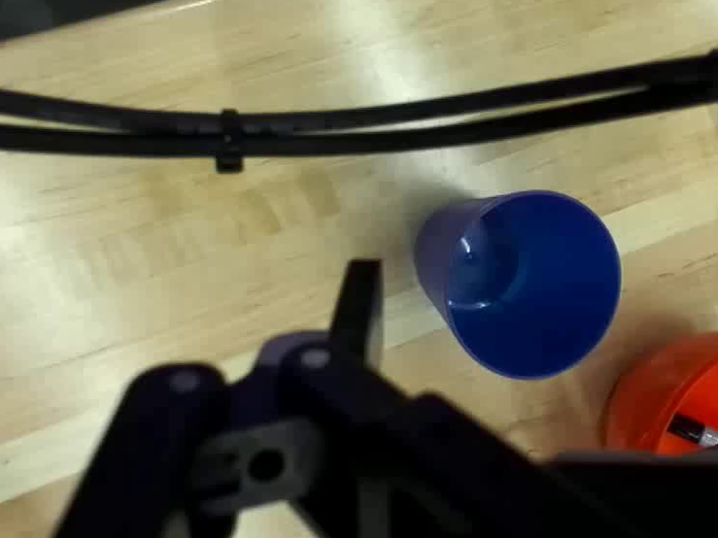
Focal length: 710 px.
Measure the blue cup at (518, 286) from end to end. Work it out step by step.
True span ≈ 8.9 cm
Edge pixels: (432, 300), (620, 270)
Span in pixels = √((620 - 432)² + (300 - 270)²) = 190 px
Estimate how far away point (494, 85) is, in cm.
39.5
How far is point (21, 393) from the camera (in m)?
0.340
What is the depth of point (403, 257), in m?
0.388
